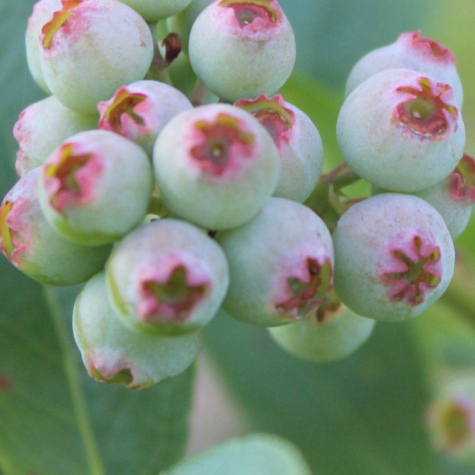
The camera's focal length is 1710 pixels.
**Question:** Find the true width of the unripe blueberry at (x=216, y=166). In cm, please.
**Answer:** ~1.0 cm

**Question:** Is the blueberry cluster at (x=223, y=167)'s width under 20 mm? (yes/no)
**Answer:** no

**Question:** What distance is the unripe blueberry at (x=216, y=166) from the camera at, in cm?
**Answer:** ~14.0 cm

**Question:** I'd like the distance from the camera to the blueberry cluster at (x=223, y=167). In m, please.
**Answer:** ~0.140 m

